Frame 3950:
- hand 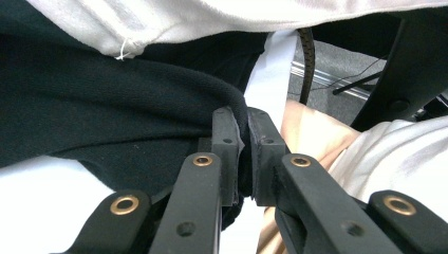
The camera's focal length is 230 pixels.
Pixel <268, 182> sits 8.8 centimeters from the camera.
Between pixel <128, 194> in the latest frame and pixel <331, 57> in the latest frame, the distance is 140.0 centimeters.
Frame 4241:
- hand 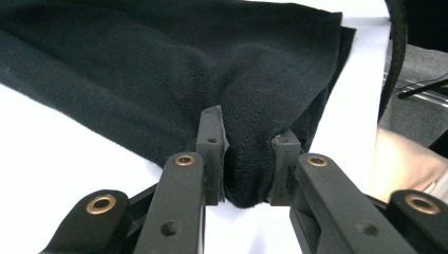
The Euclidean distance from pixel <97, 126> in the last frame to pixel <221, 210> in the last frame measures 9.1 centimeters.
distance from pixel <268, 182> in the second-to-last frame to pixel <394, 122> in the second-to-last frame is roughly 22.8 centimeters
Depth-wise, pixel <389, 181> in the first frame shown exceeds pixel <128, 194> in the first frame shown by 9.8 centimeters.
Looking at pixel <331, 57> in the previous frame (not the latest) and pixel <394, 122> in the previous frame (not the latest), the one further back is pixel <331, 57> in the previous frame (not the latest).
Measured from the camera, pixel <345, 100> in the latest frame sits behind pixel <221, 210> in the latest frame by 3.7 centimeters.
